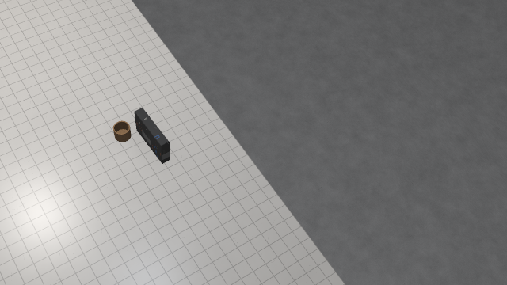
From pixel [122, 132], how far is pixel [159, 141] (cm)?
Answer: 11.7
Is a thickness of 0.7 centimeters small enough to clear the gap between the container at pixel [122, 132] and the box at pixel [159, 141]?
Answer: yep
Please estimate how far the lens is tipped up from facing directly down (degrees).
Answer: 34
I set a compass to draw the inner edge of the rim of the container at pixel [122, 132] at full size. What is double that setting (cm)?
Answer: 2.8
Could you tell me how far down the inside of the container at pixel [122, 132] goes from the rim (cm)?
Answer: 2.5
